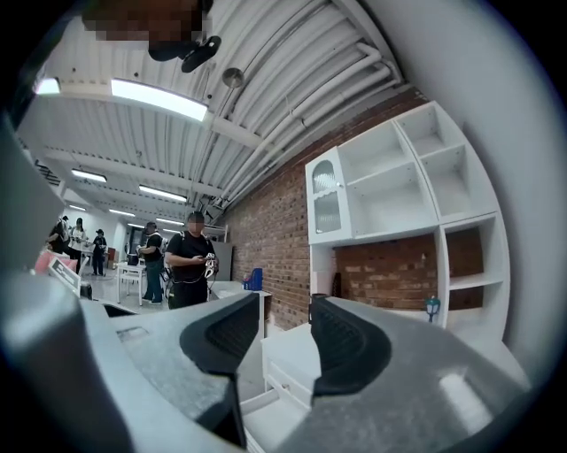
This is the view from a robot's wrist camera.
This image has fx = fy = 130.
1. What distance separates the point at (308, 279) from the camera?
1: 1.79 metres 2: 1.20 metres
2
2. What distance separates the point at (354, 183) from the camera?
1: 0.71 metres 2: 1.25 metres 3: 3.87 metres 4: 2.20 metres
1
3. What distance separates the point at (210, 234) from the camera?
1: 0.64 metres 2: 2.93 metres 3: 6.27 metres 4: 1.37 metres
2
